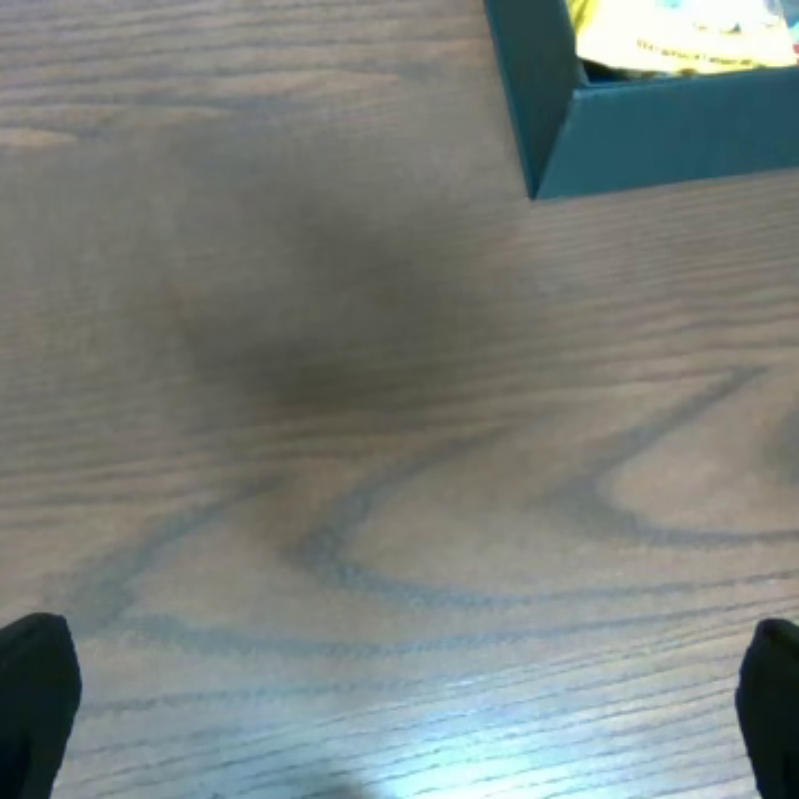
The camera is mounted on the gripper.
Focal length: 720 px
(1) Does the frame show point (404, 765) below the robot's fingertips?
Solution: yep
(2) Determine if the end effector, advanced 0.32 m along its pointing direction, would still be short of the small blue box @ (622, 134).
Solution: nope
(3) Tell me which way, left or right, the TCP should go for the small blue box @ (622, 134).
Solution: right
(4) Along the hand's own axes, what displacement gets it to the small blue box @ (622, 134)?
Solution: right 0.089 m; up 0.041 m; forward 0.239 m
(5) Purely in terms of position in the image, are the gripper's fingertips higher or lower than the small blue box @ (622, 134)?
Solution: lower
